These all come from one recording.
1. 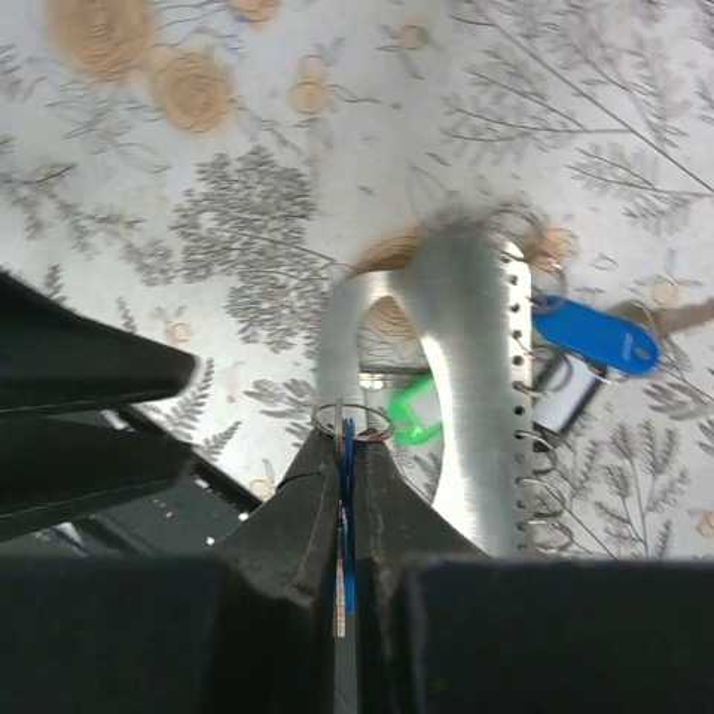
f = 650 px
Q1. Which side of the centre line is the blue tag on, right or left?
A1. right

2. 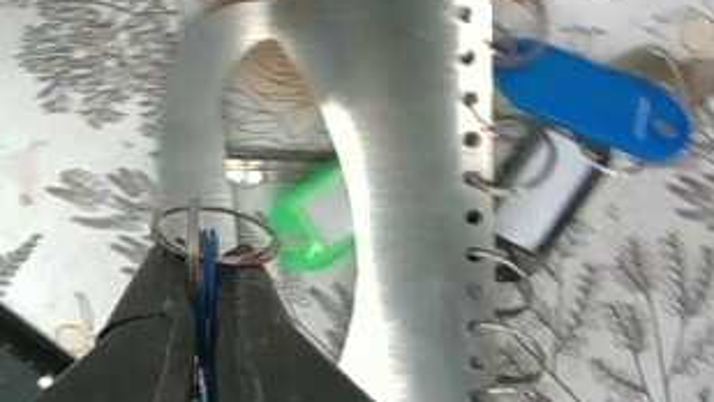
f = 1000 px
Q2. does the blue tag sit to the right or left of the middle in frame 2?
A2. right

